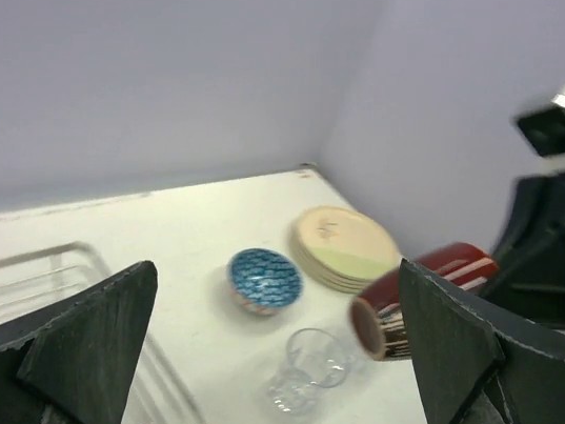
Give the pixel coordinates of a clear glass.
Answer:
(310, 372)

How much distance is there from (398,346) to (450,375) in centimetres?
14.0

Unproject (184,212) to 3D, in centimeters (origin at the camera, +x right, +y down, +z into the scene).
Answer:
(-18.0, 0.0, 76.5)

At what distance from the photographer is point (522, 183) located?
285 mm

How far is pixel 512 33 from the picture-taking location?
0.692 m

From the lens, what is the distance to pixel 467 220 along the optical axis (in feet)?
2.633

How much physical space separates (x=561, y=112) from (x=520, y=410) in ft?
0.846

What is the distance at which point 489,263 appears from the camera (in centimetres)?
25.2

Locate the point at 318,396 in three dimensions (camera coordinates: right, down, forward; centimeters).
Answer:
(5.0, 25.7, 56.2)

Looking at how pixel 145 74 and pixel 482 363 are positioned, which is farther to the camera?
pixel 145 74

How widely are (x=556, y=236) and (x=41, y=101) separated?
613 mm

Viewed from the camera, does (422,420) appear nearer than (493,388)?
No

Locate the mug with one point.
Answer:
[386,298]

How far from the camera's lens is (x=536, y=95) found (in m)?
0.679

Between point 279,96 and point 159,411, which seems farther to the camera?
point 279,96

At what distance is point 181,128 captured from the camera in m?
0.731

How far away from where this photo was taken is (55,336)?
3.41 inches

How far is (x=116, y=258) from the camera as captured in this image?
2.069ft

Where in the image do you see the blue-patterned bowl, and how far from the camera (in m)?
[265,280], 0.658 m

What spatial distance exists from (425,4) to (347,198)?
450 mm
